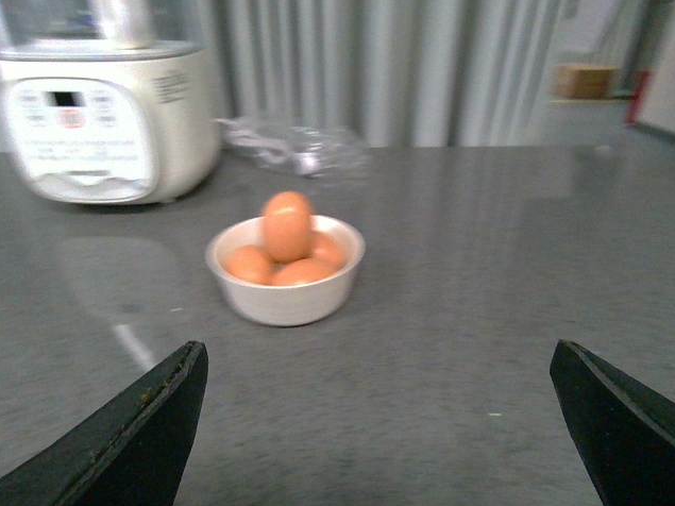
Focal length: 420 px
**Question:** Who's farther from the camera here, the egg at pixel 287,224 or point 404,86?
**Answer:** Point 404,86.

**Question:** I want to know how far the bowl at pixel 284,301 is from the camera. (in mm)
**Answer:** 295 mm.

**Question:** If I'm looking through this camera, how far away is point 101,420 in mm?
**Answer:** 71 mm.

